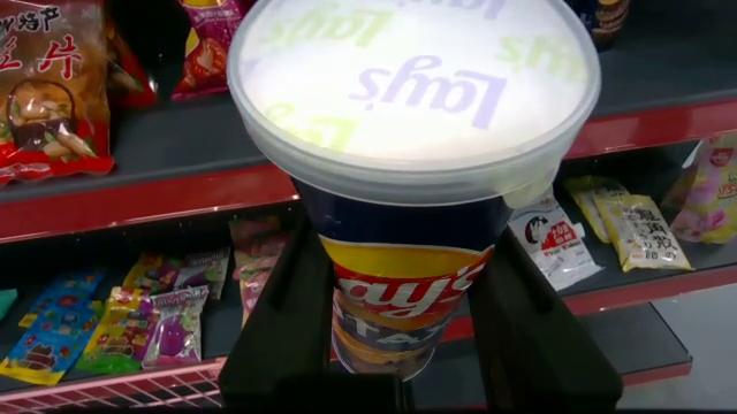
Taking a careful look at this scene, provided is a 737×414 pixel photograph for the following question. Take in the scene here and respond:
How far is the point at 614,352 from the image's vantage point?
100.9cm

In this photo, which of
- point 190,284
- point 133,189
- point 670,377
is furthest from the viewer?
point 670,377

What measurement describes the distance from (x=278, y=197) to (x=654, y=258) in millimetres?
756

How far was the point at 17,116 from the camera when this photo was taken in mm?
379

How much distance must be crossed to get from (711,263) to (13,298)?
1.42 meters

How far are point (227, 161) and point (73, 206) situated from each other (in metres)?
0.17

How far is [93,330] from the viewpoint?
2.382 ft

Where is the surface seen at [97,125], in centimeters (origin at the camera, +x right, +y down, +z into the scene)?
(-29.7, -9.7, 40.0)

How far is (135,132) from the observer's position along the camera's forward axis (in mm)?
437

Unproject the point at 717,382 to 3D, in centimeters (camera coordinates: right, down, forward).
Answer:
(97.8, 47.1, 104.3)

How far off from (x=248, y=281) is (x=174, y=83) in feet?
1.24

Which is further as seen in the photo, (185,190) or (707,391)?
(707,391)

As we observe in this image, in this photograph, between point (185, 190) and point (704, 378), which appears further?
point (704, 378)

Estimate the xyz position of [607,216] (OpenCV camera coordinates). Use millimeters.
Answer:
(509, 5, 791)

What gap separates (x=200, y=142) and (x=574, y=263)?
2.279ft

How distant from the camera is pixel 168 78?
51.7 cm

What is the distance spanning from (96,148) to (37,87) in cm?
8.6

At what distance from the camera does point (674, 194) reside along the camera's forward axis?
2.541ft

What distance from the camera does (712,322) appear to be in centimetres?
115.2

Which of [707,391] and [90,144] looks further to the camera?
[707,391]

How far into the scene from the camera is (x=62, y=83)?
0.39m

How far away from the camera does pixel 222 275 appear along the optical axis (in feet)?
2.52

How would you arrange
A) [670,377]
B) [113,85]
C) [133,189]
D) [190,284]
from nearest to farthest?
[133,189] → [113,85] → [190,284] → [670,377]
